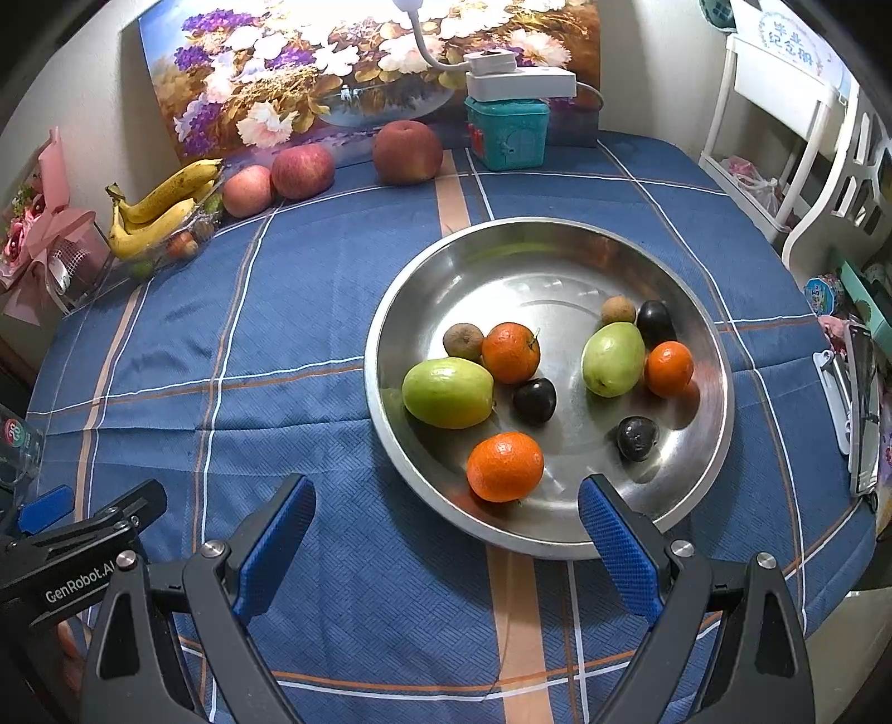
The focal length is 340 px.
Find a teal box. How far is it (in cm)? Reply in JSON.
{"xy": [509, 131], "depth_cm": 28.4}
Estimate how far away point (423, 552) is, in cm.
16.9
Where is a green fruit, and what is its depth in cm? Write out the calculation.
Location: (447, 393)
Edges: (402, 393), (492, 393)
Size in the image = 492 - 402 = 90 px
True size ~ 4.9 cm
Distance from the camera = focal length * true size / size in the image = 340 * 4.9 / 90 = 18.5 cm
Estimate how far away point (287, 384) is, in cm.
22.5
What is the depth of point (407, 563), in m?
0.167
